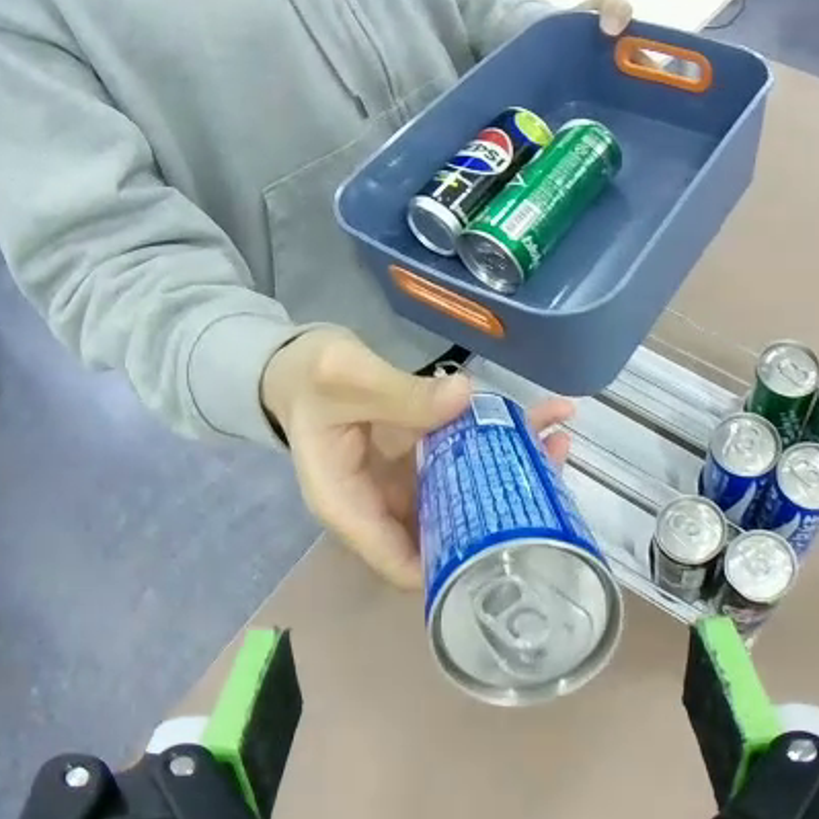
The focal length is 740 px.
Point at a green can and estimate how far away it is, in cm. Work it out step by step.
Position in the image: (505, 245)
Opposite edges: (514, 178), (568, 226)
Apparent size = √((568 - 514)² + (226 - 178)²) = 72 px
True size ≈ 4.7 cm
Distance = focal length × true size / apparent size = 740 × 4.7 / 72 = 48.3 cm
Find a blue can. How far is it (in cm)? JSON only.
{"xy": [803, 493], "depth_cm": 48.7}
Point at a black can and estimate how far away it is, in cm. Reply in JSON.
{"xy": [479, 173], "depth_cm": 47.6}
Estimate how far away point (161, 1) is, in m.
0.41
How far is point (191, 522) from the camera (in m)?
1.74
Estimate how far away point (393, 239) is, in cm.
48.5
